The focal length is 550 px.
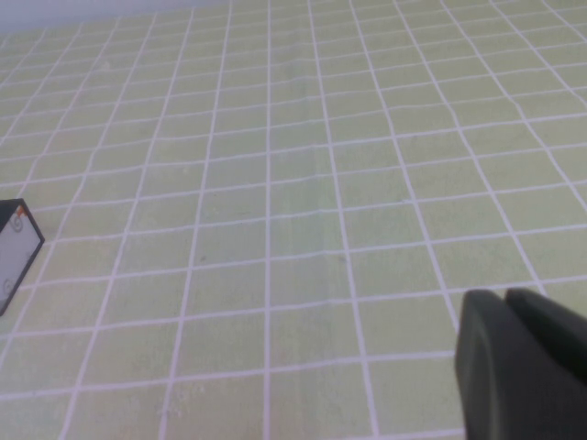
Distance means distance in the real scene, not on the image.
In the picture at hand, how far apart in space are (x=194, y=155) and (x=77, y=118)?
159 mm

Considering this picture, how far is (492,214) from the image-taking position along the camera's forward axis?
35.5 centimetres

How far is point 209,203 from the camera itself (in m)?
0.40

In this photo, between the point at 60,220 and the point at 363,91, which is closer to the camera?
the point at 60,220

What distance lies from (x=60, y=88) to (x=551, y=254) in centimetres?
51.5

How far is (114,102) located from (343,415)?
0.42 meters

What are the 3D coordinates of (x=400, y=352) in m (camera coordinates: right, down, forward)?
(0.055, 0.062, 0.284)

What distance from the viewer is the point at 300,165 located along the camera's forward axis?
42.5 cm

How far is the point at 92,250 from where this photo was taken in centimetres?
37.3

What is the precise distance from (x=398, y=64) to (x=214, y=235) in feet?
0.91

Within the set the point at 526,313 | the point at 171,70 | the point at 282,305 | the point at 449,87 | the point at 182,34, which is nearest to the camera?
the point at 526,313

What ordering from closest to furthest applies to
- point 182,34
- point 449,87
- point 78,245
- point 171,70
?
point 78,245, point 449,87, point 171,70, point 182,34

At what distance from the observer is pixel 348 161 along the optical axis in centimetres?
42.1

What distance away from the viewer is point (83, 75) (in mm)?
622

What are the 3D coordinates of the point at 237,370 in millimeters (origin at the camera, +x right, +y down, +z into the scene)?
(-28, 72, 289)

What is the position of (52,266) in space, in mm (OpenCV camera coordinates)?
(-157, 23, 369)

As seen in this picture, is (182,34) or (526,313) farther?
(182,34)

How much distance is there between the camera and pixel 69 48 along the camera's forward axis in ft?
2.28

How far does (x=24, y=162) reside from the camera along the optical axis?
0.48 meters

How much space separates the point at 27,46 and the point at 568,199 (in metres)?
0.67

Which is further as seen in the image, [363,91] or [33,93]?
[33,93]

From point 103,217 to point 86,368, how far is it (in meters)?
0.13

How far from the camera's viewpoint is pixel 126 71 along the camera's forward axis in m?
0.61
